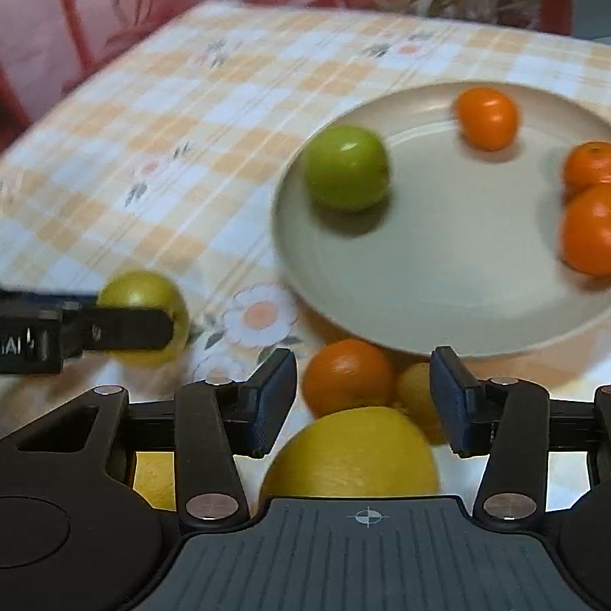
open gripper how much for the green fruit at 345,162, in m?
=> I'd say 0.043 m.
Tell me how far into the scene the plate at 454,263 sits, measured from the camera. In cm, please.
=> Roughly 24.0 cm from the viewpoint.
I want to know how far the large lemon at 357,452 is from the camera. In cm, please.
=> That's 13.8 cm.
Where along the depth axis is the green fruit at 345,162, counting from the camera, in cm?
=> Maybe 24.6 cm.
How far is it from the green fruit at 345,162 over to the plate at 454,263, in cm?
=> Roughly 7.2 cm.
